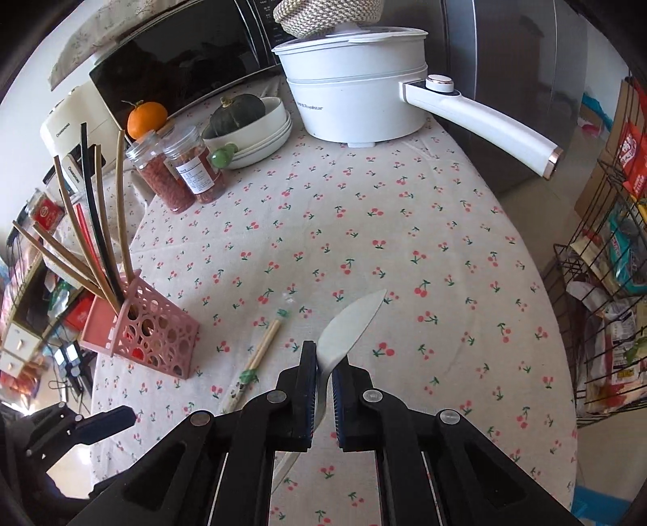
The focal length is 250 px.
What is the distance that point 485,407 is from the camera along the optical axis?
0.479 feet

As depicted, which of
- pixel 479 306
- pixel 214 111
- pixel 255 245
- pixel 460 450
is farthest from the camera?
pixel 214 111

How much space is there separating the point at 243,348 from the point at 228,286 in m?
0.08

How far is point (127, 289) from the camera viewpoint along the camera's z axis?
152 millimetres

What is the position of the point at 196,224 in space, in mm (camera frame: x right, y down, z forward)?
(-191, -88, 326)

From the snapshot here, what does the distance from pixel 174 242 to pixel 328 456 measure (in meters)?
0.34

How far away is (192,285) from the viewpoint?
0.27m

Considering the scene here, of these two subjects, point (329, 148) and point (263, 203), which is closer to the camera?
point (263, 203)

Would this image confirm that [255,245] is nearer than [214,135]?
Yes

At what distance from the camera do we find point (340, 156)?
1.089 feet

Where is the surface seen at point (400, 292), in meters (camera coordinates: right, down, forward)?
(0.067, 0.007, 0.214)

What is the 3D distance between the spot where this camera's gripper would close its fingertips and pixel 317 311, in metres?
0.09

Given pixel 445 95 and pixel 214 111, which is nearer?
pixel 445 95

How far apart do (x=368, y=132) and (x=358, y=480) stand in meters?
0.40

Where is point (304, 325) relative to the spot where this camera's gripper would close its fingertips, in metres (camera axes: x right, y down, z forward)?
(-0.020, -0.001, 0.089)

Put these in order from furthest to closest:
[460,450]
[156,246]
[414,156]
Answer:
[156,246]
[414,156]
[460,450]

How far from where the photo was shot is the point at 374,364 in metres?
0.19

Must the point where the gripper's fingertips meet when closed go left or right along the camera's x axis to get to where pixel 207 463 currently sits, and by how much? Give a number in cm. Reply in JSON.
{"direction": "left", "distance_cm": 3.5}

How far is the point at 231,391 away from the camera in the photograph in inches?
7.78

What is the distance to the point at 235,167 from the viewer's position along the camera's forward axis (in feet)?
1.16

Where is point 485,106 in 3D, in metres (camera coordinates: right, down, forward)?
(0.174, -0.193, 0.176)

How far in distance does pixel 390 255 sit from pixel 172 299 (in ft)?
0.85

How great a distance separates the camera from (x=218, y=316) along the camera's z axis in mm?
242

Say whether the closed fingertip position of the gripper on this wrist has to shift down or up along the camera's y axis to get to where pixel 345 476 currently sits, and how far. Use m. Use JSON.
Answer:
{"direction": "down", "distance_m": 0.107}

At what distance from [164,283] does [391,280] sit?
283mm

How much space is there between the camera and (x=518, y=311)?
17.4cm

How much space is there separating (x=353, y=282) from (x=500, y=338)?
144 mm
